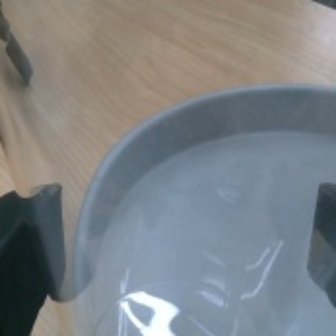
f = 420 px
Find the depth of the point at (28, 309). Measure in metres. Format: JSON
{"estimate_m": 0.082}
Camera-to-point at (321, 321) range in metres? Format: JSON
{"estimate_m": 0.191}
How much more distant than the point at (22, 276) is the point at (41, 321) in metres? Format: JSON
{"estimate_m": 0.118}
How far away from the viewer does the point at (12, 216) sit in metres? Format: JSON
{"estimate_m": 0.082}
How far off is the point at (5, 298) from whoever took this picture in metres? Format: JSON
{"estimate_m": 0.071}
